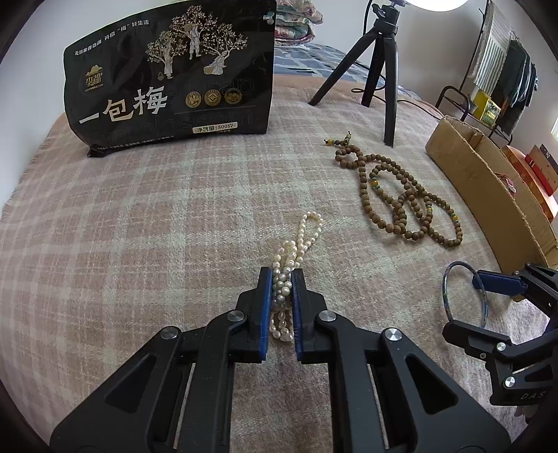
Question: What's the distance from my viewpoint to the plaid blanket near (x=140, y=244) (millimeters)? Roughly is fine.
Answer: Approximately 125 millimeters

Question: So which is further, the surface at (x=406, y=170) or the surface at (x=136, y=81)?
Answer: The surface at (x=406, y=170)

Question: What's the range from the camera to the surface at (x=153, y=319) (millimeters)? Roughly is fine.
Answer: Approximately 99 millimeters

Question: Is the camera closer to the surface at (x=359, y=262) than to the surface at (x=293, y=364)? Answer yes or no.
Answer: No

